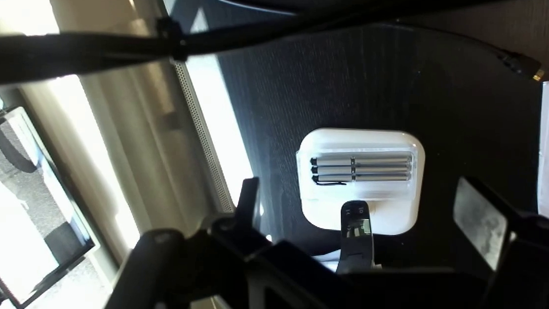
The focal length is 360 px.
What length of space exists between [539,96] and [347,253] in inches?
12.15

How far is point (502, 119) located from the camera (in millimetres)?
451

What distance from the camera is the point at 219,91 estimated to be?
0.540 m

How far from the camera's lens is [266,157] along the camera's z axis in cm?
57.0

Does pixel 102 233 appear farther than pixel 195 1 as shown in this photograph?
Yes

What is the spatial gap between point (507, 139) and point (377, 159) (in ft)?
0.548

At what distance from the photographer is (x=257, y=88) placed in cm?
52.1

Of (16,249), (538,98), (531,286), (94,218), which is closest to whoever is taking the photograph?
(531,286)

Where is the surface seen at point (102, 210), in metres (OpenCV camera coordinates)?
(-0.291, 0.096, 0.630)

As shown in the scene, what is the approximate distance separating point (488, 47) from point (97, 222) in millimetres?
644

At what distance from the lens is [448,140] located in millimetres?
481

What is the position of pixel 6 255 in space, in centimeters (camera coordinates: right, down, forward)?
(-36.1, 13.7, 50.7)

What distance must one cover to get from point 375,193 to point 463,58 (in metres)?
0.214

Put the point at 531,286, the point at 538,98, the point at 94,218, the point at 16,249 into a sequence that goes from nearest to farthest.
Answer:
the point at 531,286, the point at 538,98, the point at 16,249, the point at 94,218

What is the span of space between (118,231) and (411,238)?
19.56 inches

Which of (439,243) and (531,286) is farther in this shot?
(439,243)

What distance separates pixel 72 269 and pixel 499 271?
0.660m

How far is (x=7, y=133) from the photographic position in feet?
1.696

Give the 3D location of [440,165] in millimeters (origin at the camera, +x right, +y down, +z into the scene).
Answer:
(234, 15, 500)

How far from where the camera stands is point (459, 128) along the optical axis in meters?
0.471

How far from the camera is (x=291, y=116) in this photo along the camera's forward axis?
20.81 inches

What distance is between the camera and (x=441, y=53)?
0.436 m
